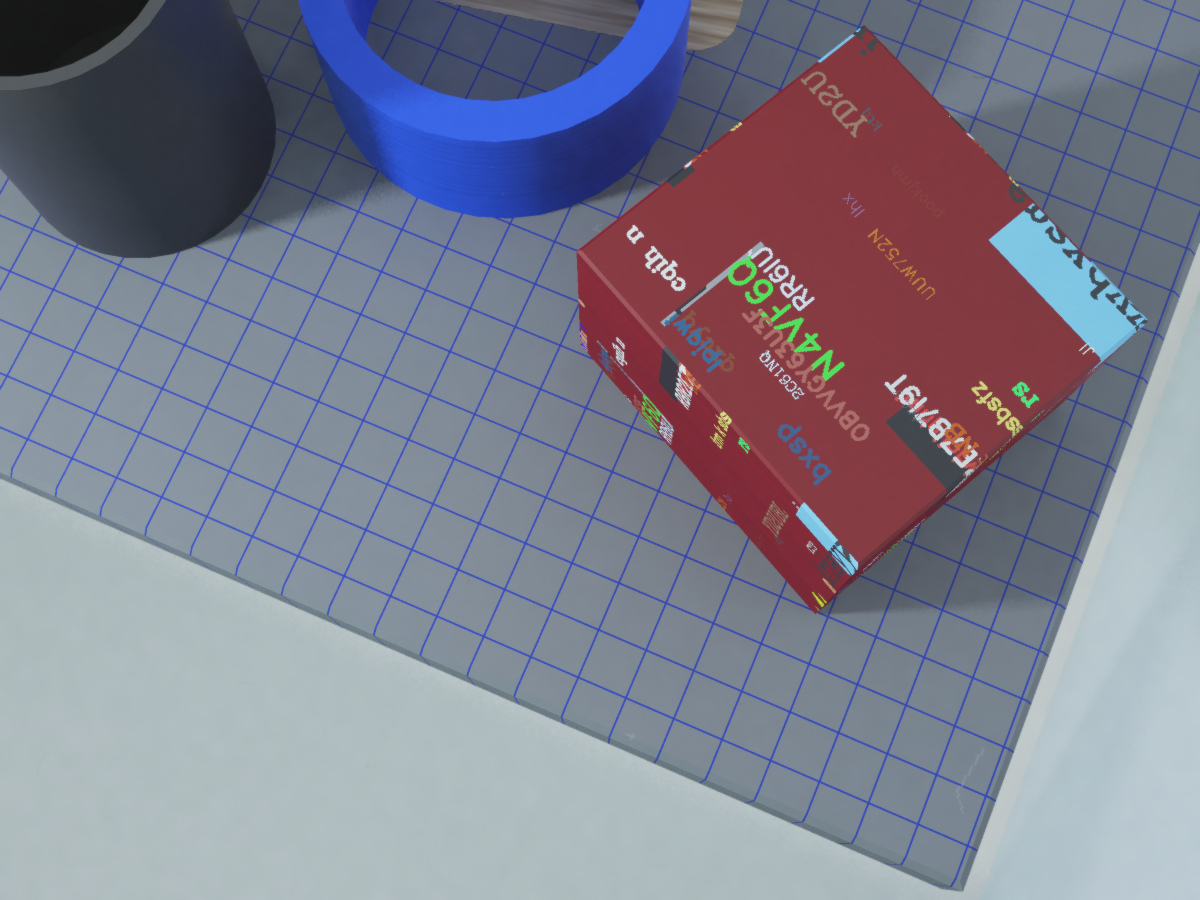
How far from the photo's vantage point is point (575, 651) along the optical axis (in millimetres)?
402

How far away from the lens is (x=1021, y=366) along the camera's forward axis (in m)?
0.346

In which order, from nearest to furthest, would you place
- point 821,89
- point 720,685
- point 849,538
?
point 849,538
point 821,89
point 720,685

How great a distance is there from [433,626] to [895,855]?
0.409 feet

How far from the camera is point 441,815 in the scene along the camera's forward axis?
110.4 cm

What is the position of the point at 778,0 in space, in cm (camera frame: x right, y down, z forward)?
(4.9, -12.2, 44.3)

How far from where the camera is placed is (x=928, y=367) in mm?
346

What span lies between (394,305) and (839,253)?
0.127 metres

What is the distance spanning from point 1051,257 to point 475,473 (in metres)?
0.150

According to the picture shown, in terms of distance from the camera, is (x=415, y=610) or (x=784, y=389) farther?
(x=415, y=610)

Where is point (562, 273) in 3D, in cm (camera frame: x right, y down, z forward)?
(-1.0, -4.6, 42.5)

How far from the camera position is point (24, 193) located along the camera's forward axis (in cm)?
40.4

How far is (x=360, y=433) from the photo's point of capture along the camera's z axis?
415 millimetres

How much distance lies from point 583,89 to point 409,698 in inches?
31.15

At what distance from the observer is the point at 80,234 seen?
415 mm

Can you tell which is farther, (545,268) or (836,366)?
(545,268)

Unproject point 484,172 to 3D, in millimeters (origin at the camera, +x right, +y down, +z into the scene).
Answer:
(-28, -68, 399)

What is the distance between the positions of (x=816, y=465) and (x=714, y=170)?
0.069m

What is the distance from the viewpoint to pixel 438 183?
412 millimetres

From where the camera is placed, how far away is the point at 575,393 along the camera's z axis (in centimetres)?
41.7

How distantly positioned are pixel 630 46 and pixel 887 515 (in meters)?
0.131

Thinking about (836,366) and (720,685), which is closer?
(836,366)

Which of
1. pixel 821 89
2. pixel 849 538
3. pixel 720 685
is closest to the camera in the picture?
pixel 849 538
